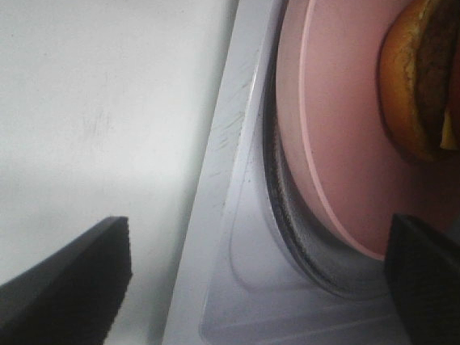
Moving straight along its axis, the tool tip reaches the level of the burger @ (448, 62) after 11.5 cm.
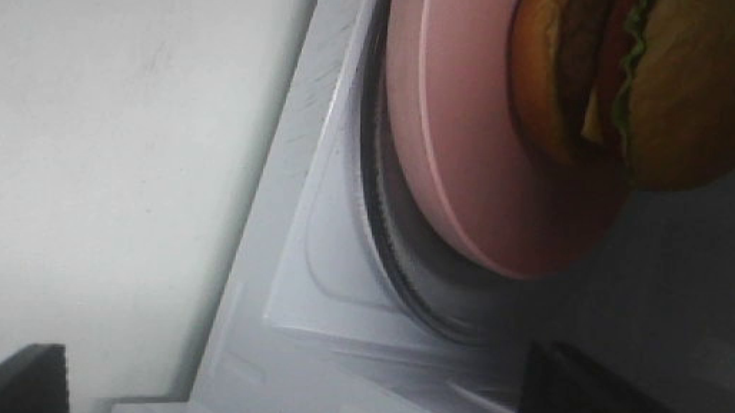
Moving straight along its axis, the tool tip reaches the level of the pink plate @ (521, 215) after 20.8 cm.
